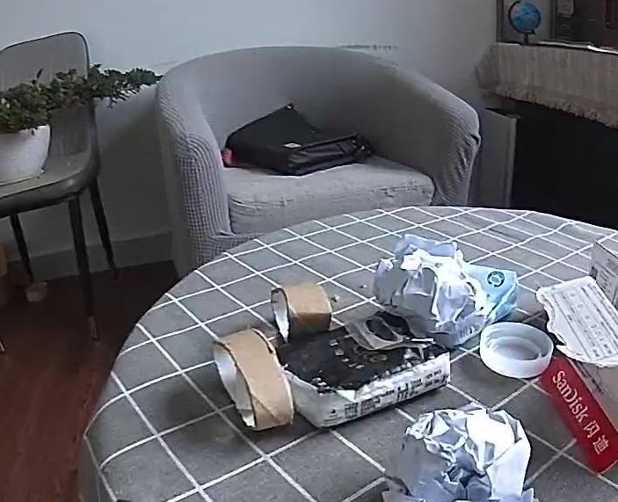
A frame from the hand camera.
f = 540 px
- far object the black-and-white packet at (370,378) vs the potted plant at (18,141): potted plant
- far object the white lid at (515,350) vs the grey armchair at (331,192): grey armchair
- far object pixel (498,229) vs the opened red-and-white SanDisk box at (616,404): pixel (498,229)
